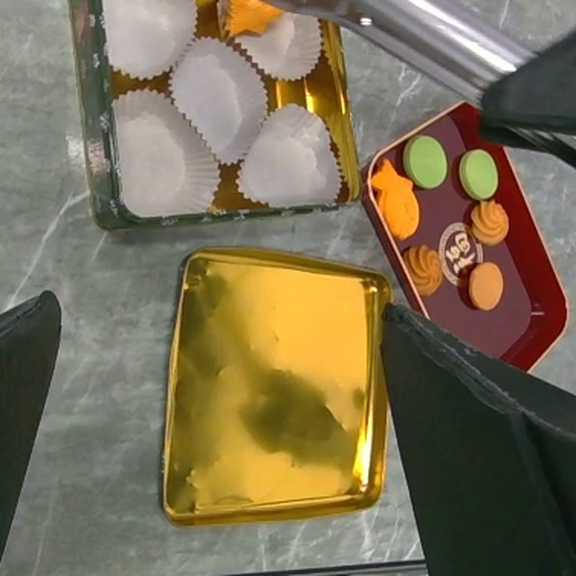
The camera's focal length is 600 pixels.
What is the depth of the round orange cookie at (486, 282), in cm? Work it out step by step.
Actual span ~ 4.0 cm
Edges: (486, 263), (486, 309)
Span in the image = 309 - 263 = 46 px
Depth = focal length * actual span / span in the image = 600 * 4.0 / 46 = 52.2 cm
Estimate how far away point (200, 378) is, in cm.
39.0
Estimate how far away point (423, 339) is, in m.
0.117
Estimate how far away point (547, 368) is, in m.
0.570
